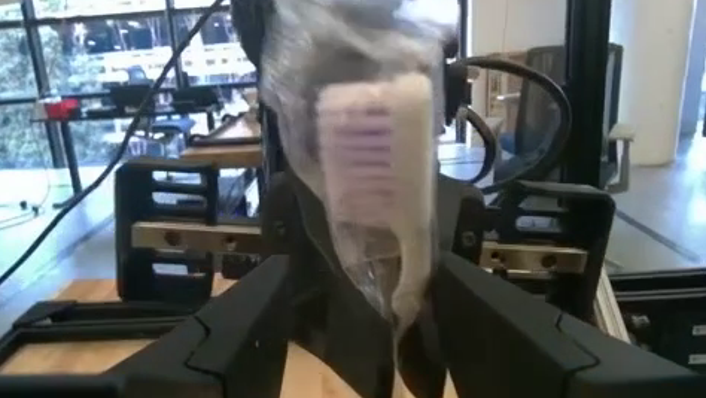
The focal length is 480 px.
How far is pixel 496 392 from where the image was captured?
80 millimetres

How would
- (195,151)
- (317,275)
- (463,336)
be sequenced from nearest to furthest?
(463,336), (317,275), (195,151)

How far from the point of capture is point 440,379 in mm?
106

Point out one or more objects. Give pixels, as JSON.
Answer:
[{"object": "wrapped toothbrush", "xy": [362, 164]}]

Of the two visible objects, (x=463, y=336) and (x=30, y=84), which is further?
(x=30, y=84)

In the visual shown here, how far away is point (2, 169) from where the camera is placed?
4.397 metres

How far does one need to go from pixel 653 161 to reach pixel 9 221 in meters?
5.110

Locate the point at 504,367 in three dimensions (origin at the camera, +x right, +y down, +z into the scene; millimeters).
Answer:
(23, 26, 77)

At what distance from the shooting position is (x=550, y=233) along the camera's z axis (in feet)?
0.639

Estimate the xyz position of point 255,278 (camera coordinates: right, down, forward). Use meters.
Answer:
(-0.018, 0.015, 0.089)

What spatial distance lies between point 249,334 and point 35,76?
17.078ft

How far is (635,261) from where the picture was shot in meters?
2.545

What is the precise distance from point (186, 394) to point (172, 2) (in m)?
4.727

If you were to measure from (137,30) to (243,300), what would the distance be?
4807 millimetres

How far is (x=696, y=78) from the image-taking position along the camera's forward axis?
156.22 inches

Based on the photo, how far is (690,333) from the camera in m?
0.642

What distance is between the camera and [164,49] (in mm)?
4256

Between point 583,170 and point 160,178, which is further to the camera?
point 583,170
